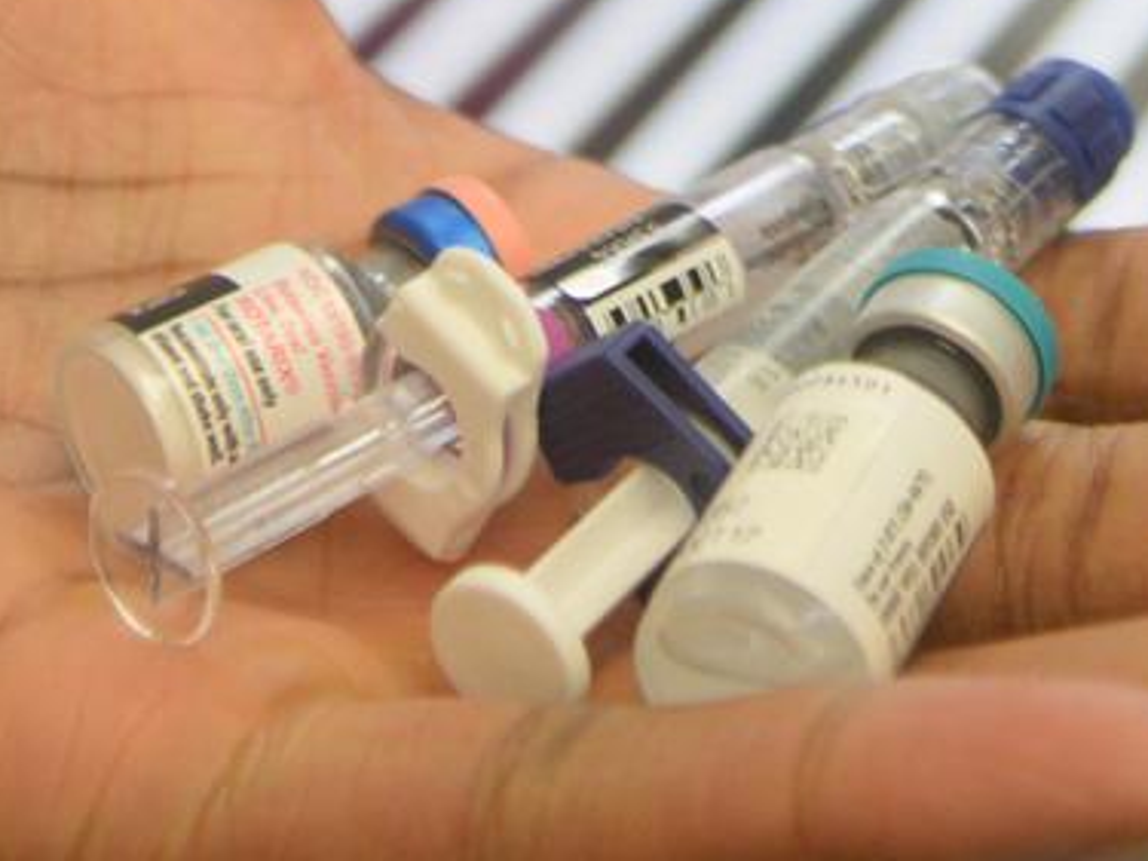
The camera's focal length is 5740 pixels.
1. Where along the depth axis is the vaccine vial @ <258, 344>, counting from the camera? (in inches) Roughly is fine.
17 inches
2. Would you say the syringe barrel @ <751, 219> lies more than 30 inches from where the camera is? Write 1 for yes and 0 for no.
0
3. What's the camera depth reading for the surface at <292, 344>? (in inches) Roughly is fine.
18 inches
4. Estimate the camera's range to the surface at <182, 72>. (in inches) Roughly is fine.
19 inches
